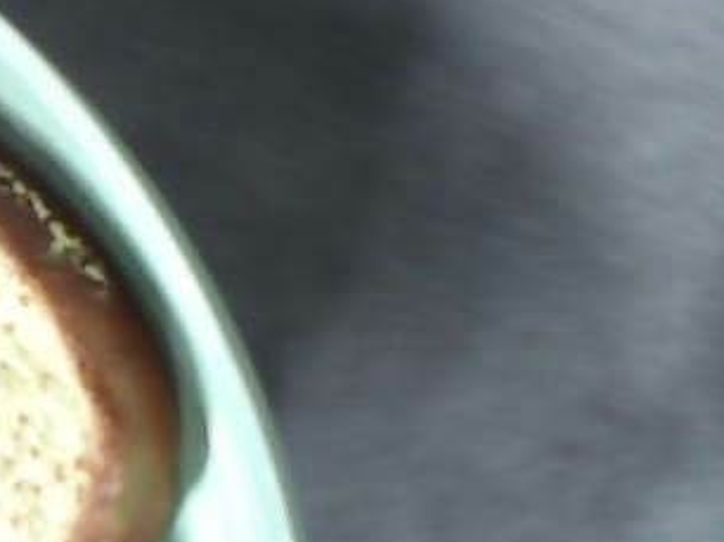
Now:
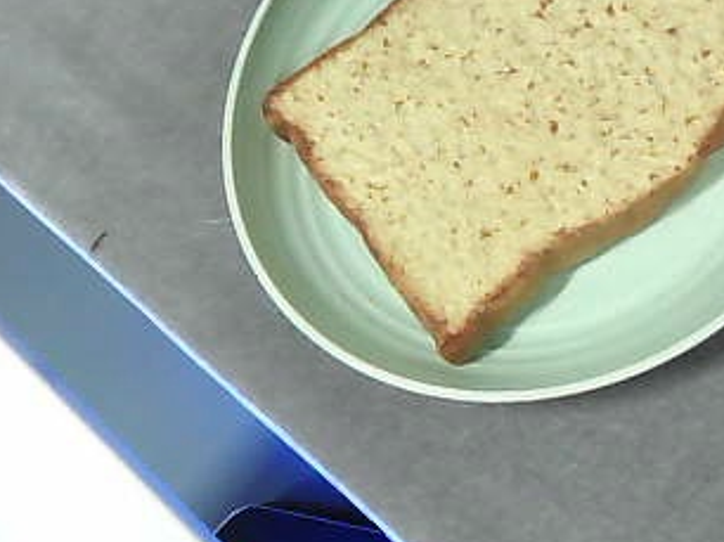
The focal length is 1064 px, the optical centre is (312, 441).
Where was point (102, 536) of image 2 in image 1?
out of view
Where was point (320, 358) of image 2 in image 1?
out of view
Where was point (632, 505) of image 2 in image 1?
out of view
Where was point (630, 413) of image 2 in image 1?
out of view
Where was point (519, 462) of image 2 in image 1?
out of view
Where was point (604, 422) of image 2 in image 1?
out of view
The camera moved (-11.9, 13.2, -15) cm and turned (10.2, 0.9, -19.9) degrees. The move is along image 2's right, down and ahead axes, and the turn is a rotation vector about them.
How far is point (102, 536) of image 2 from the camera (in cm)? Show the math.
Same point in image 1: out of view, so can't triangulate
Depth by eye ~ 37.8 cm
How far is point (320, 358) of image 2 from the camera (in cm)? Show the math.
Same point in image 1: out of view, so can't triangulate
Depth by eye ~ 36.6 cm
